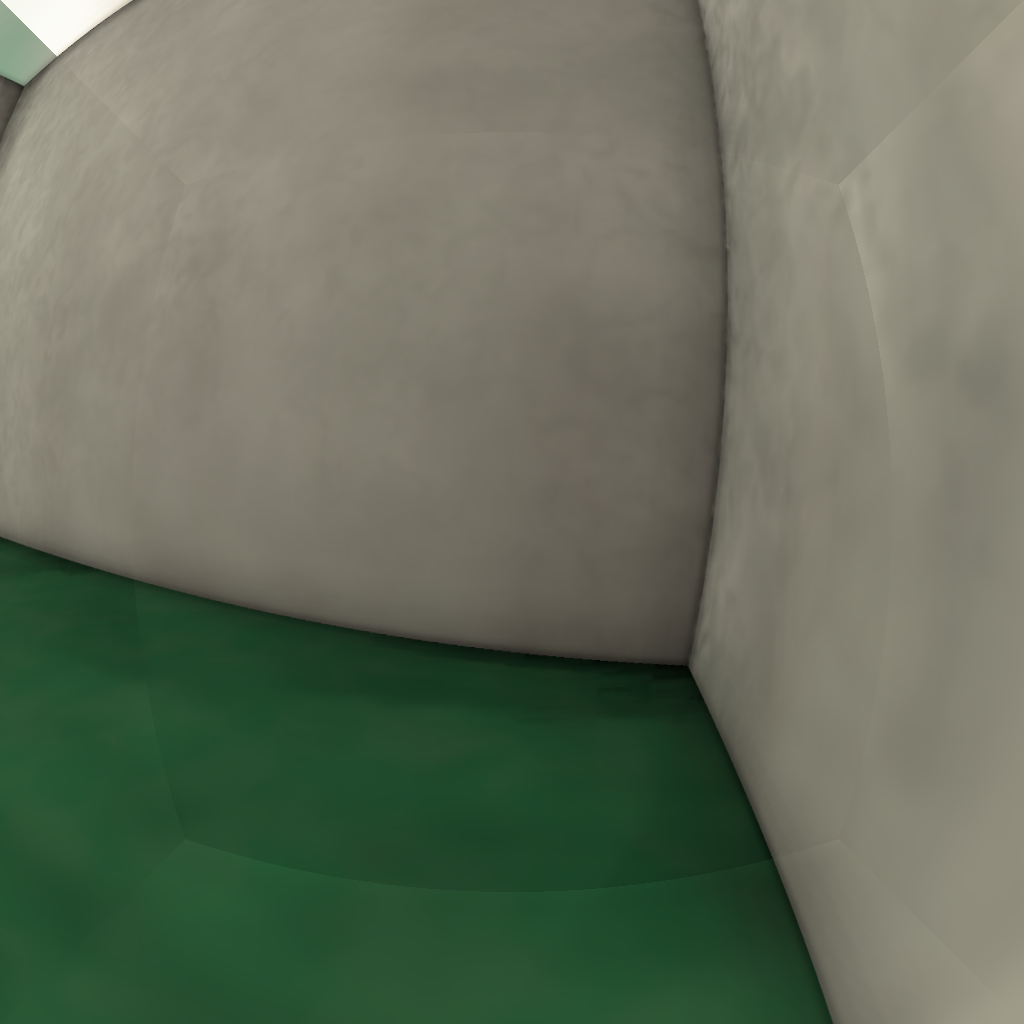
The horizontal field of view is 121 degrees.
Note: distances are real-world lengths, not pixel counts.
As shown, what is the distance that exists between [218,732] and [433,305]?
0.268m

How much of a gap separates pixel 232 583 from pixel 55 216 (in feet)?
1.713

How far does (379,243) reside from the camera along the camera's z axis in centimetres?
27.9

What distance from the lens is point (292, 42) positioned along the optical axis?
256 mm

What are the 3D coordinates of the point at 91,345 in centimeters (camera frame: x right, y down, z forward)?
(-40.5, -16.0, 32.2)

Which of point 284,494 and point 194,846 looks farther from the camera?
point 284,494

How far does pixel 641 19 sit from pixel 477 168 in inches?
7.93

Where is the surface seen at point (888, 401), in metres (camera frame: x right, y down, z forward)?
(0.107, -0.031, 0.106)

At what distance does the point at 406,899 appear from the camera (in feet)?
0.375

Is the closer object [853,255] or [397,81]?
[853,255]

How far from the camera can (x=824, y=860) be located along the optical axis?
3.84 inches

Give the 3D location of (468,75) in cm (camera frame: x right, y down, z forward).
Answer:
(-3.2, -31.9, 25.1)

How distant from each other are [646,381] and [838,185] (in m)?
0.166

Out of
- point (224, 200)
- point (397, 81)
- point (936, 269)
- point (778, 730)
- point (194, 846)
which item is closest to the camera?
point (936, 269)

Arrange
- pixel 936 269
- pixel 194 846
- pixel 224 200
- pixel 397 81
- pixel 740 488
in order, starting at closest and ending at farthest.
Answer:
1. pixel 936 269
2. pixel 194 846
3. pixel 740 488
4. pixel 397 81
5. pixel 224 200

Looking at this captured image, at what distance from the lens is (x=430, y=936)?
101 millimetres

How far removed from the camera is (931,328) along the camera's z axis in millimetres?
83

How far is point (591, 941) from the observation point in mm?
101

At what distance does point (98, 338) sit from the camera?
31.9 centimetres

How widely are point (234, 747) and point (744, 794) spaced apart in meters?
0.224

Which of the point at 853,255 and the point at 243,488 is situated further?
the point at 243,488

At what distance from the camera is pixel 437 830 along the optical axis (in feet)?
0.486

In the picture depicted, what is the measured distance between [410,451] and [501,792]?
205 mm
